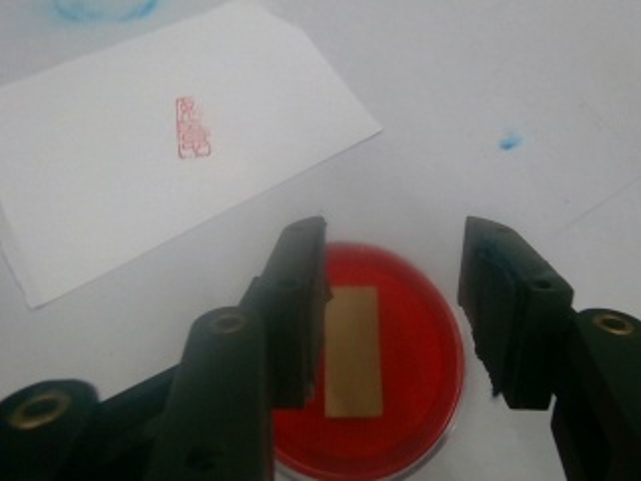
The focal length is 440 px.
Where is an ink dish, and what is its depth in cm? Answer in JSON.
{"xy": [417, 385], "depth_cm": 13.9}
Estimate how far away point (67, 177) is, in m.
0.171
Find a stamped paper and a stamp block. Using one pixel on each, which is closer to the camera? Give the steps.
Stamped paper: at (135, 141), depth ≈ 18.0 cm
Stamp block: at (353, 351), depth ≈ 11.8 cm
Comparison: 11.8 < 18.0
Closer: stamp block
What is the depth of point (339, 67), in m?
0.208
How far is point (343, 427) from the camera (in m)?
0.133
